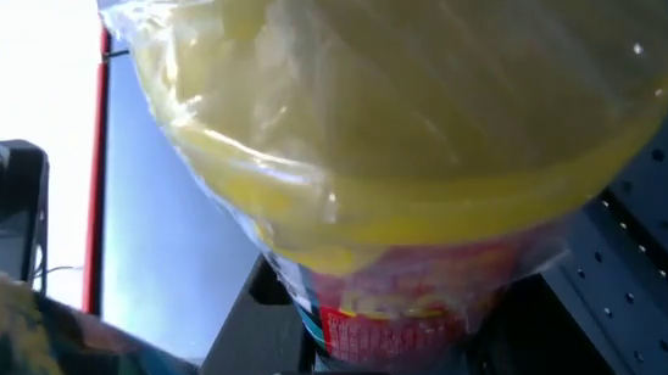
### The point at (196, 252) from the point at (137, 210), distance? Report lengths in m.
~0.070 metres

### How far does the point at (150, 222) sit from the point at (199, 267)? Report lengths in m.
About 0.062 metres apart.

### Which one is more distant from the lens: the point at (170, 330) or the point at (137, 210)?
That's the point at (137, 210).

